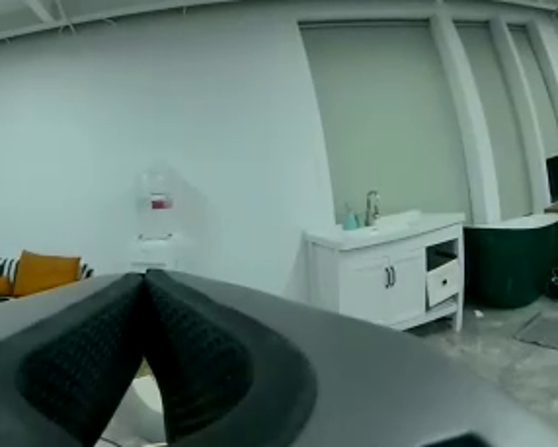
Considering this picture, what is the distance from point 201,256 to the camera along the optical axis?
7.138 ft

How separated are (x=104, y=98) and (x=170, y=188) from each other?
3.136ft

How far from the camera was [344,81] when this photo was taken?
8.191 ft

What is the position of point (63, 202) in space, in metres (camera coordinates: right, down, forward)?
(-1.582, -0.071, 1.855)

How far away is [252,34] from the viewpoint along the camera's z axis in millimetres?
2163

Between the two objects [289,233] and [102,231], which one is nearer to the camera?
[102,231]

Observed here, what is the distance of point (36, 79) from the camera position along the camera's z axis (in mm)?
1668

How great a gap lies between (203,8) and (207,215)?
1.747 meters

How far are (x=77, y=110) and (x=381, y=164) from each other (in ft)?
8.398

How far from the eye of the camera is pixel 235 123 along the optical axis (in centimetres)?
216.7

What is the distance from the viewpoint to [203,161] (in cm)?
212.3

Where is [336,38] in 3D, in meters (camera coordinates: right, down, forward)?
(0.638, -1.589, 2.477)

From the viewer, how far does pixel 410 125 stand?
8.838ft

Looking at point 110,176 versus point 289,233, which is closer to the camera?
point 110,176

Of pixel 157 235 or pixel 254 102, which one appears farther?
pixel 254 102

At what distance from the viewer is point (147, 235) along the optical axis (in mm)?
1829

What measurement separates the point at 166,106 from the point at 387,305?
6.677 feet

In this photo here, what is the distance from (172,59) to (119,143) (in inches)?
32.28

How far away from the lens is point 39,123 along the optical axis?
5.669 ft

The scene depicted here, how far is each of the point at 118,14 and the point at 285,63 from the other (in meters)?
1.468

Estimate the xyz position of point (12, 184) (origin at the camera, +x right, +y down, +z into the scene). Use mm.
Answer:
(-2054, -171, 1714)
